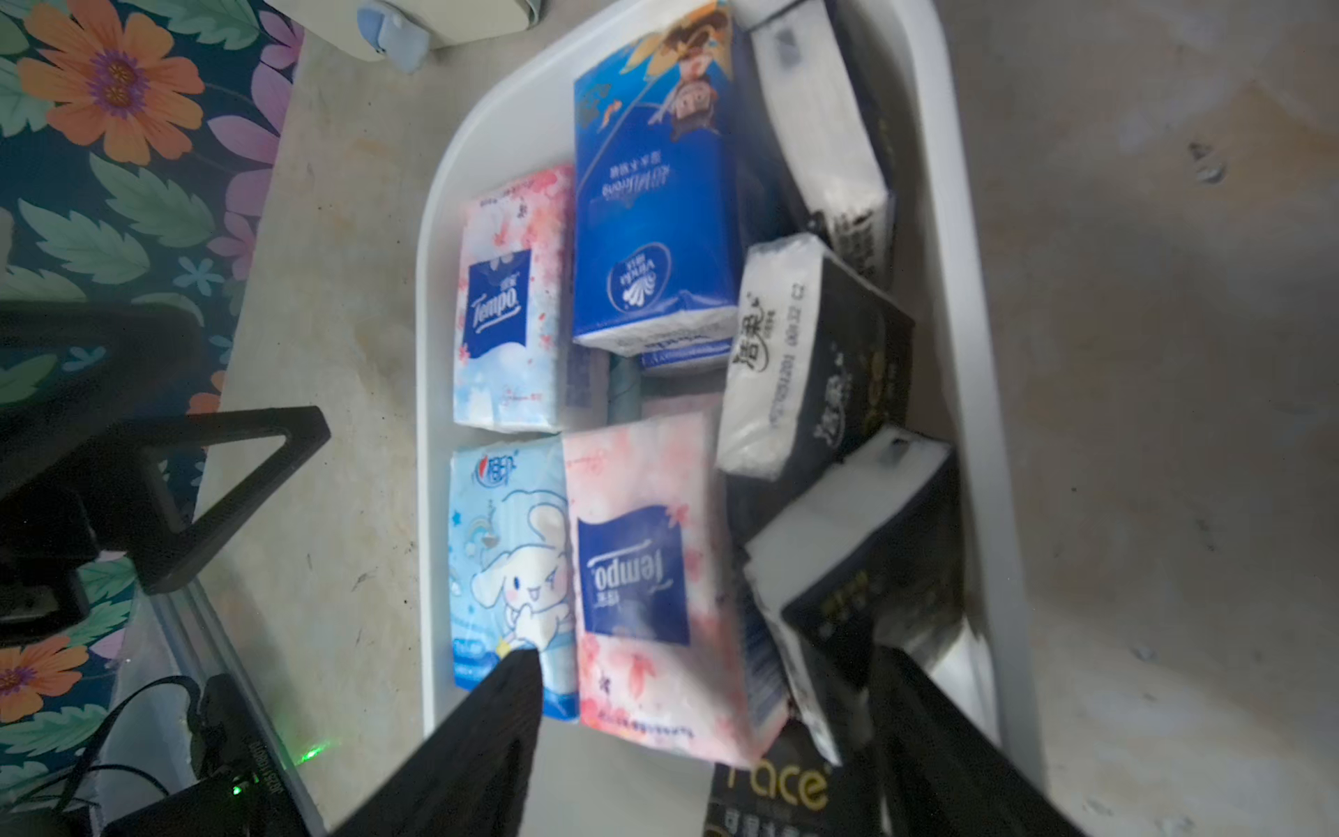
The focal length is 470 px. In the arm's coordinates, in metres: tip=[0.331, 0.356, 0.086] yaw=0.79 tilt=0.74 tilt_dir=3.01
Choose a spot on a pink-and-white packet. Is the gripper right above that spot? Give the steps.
Pink-and-white packet: at (645, 572)
Where the gripper would land: (705, 663)
Gap right in the picture: about -0.014 m
Gap up in the picture: about 0.017 m
Picture right, in the arm's axes = (cos(yaw), sin(yaw)) = (cos(0.79), sin(0.79)) = (0.704, 0.710)
Picture up, in the arm's axes = (-sin(yaw), cos(yaw)) = (-0.710, 0.704)
Move = gap right * picture right + gap up * picture up = -0.014 * (0.704, 0.710) + 0.017 * (-0.710, 0.704) = (-0.022, 0.002) m
Goal = tip + move = (0.331, 0.356) + (-0.022, 0.002) = (0.309, 0.358) m
Distance to move = sqrt((-0.022)^2 + 0.002^2) = 0.022 m
Lined up (within 0.02 m)? 0.022 >= 0.02, so no
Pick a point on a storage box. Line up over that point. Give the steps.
Storage box: at (436, 363)
Where the gripper would land: (705, 663)
Gap right in the picture: about -0.096 m
Gap up in the picture: about 0.070 m
Picture right, in the arm's axes = (cos(yaw), sin(yaw)) = (cos(0.79), sin(0.79)) = (0.704, 0.710)
Picture up, in the arm's axes = (-sin(yaw), cos(yaw)) = (-0.710, 0.704)
Move = gap right * picture right + gap up * picture up = -0.096 * (0.704, 0.710) + 0.070 * (-0.710, 0.704) = (-0.117, -0.019) m
Goal = tip + move = (0.331, 0.356) + (-0.117, -0.019) = (0.214, 0.337) m
Distance to move = sqrt((-0.117)^2 + (-0.019)^2) = 0.119 m
Lined up before the move (within 0.02 m)? 0.119 >= 0.02, so no
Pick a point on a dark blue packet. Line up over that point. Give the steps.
Dark blue packet: at (651, 217)
Where the gripper would land: (705, 663)
Gap right in the picture: about -0.012 m
Gap up in the picture: about 0.096 m
Picture right, in the arm's axes = (cos(yaw), sin(yaw)) = (cos(0.79), sin(0.79)) = (0.704, 0.710)
Picture up, in the arm's axes = (-sin(yaw), cos(yaw)) = (-0.710, 0.704)
Move = gap right * picture right + gap up * picture up = -0.012 * (0.704, 0.710) + 0.096 * (-0.710, 0.704) = (-0.077, 0.059) m
Goal = tip + move = (0.331, 0.356) + (-0.077, 0.059) = (0.254, 0.415) m
Distance to move = sqrt((-0.077)^2 + 0.059^2) = 0.097 m
Lined up before the move (within 0.02 m)? 0.097 >= 0.02, so no
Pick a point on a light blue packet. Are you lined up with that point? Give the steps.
Light blue packet: at (501, 566)
Where the gripper would land: (705, 663)
Gap right in the picture: about -0.064 m
Gap up in the picture: about 0.013 m
Picture right, in the arm's axes = (cos(yaw), sin(yaw)) = (cos(0.79), sin(0.79)) = (0.704, 0.710)
Picture up, in the arm's axes = (-sin(yaw), cos(yaw)) = (-0.710, 0.704)
Move = gap right * picture right + gap up * picture up = -0.064 * (0.704, 0.710) + 0.013 * (-0.710, 0.704) = (-0.054, -0.036) m
Goal = tip + move = (0.331, 0.356) + (-0.054, -0.036) = (0.277, 0.320) m
Distance to move = sqrt((-0.054)^2 + (-0.036)^2) = 0.065 m
Lined up (within 0.02 m)? 0.065 >= 0.02, so no
